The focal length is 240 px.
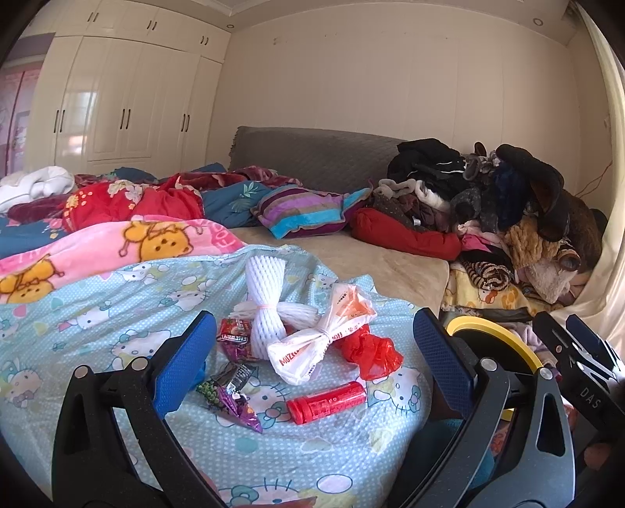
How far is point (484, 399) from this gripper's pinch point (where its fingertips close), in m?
0.099

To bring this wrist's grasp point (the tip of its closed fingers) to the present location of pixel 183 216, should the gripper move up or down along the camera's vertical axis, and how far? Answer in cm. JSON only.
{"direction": "up", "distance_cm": 14.5}

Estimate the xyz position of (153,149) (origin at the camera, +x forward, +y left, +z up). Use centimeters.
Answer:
(212.0, 179.3, 112.0)

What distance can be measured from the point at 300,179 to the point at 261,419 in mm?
1811

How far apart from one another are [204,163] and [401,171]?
262.7 cm

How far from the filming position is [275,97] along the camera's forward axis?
2119 mm

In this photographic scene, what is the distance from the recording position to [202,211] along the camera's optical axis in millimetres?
768

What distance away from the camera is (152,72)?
164.6 cm

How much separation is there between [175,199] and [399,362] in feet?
2.809

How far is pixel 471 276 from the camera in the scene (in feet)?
2.849

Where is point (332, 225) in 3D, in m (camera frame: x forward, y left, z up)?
(1.003, -0.086, 0.097)

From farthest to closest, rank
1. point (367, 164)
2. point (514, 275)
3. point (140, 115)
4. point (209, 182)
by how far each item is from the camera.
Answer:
point (140, 115), point (367, 164), point (209, 182), point (514, 275)

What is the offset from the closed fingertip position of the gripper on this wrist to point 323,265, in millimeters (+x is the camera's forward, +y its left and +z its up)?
(544, -32, -13)

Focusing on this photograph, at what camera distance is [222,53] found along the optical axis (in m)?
2.252

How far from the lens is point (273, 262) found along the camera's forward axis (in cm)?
35.3

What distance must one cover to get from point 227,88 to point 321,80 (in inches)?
53.90

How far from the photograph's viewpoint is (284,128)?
2.037 m

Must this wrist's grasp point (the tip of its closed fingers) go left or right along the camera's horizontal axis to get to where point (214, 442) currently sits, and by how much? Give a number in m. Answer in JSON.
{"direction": "left", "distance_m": 0.099}

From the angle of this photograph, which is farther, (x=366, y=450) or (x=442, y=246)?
(x=442, y=246)

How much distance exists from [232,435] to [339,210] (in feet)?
3.212

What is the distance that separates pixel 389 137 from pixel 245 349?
72.00 inches

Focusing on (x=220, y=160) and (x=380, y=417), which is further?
(x=220, y=160)

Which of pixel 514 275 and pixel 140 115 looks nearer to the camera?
pixel 514 275

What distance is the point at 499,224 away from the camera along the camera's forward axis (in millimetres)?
781

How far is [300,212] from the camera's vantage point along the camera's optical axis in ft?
2.948

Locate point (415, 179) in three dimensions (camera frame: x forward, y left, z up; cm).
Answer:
(109.1, -51.4, 34.4)

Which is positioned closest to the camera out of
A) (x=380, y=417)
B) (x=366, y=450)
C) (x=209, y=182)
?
(x=366, y=450)
